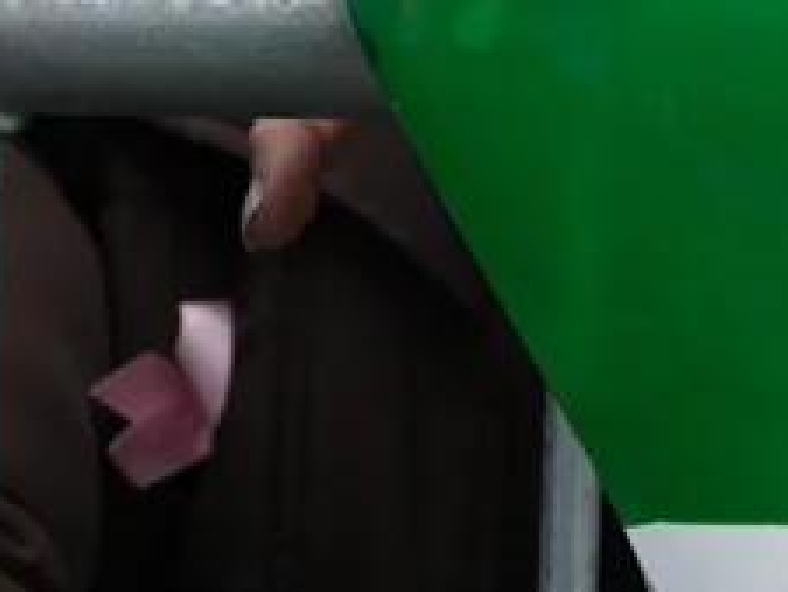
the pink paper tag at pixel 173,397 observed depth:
1.48 m
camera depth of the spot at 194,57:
1.22 m
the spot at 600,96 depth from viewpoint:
1.17 m
